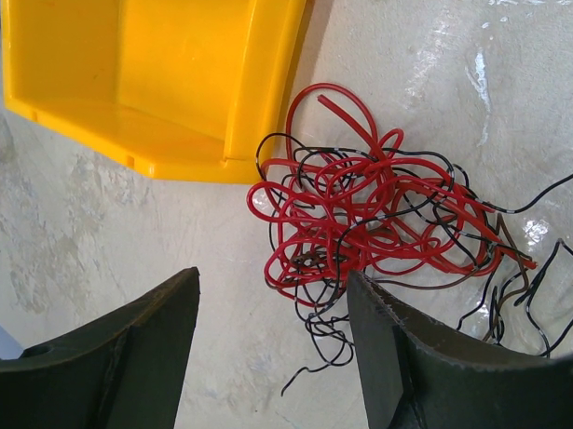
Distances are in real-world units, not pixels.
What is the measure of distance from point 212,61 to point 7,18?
12.3 centimetres

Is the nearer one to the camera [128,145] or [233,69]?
[128,145]

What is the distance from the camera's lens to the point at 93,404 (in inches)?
2.66

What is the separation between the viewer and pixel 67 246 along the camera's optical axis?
391 millimetres

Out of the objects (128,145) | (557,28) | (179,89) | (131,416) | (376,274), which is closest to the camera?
(131,416)

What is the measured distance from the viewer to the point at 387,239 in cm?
21.5

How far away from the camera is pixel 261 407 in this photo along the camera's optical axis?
1.003 feet

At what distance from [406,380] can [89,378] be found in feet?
0.203

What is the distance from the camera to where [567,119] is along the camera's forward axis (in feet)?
0.543

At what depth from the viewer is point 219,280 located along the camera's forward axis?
0.296m

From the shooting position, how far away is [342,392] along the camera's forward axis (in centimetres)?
26.2

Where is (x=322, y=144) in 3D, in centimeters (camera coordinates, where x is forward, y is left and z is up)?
(22.6, -2.3, 4.4)

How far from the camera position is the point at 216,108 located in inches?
10.04

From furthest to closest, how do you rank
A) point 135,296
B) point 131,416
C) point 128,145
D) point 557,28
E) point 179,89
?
point 135,296 → point 179,89 → point 128,145 → point 557,28 → point 131,416

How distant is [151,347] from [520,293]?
0.188 meters

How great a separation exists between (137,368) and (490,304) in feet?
0.618

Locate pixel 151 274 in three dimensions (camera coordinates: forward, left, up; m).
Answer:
(0.335, 0.124, -0.056)

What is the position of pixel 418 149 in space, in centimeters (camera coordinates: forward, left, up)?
(20.0, -7.3, 3.6)

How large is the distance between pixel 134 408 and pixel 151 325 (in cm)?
1.9

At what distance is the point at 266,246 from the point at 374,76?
5.30 inches

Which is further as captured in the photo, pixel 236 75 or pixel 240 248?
pixel 240 248

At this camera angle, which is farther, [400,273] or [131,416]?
[400,273]

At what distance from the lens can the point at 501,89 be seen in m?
0.175
